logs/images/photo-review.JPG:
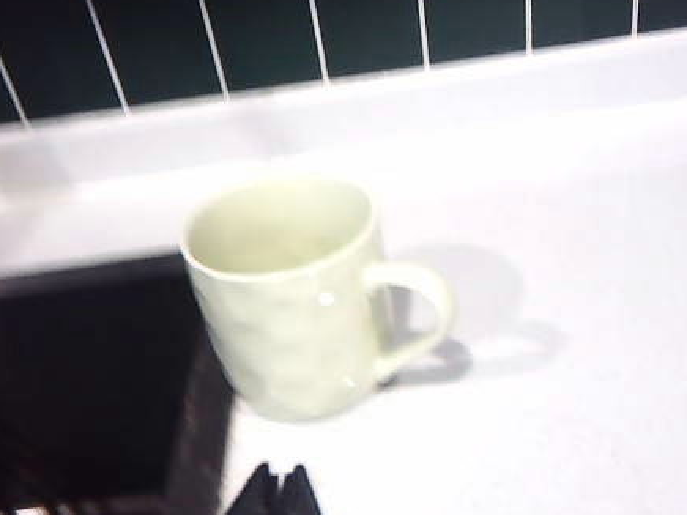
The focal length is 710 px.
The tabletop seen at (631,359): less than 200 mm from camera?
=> No.
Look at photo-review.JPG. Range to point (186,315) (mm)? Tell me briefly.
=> Looks like 466 mm.
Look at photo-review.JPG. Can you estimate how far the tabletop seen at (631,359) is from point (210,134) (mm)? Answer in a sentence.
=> That's roughly 345 mm.
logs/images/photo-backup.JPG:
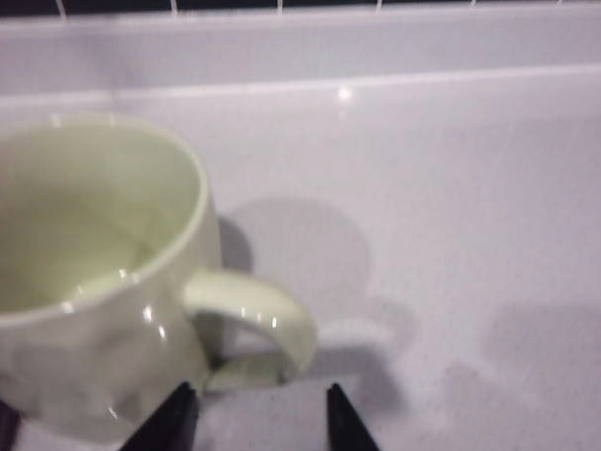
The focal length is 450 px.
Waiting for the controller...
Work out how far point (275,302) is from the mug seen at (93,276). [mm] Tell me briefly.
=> 123 mm or so.
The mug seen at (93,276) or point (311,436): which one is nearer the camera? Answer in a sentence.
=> It looks like point (311,436) is nearer.
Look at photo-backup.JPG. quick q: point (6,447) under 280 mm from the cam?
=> Yes.
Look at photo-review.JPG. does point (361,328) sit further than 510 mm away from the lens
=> No.
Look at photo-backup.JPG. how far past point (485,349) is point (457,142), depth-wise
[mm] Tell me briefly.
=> Roughly 116 mm farther from the camera.
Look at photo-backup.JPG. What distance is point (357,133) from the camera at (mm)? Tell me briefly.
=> About 321 mm.
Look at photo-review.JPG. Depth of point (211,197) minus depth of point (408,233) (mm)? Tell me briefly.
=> Roughly -112 mm.
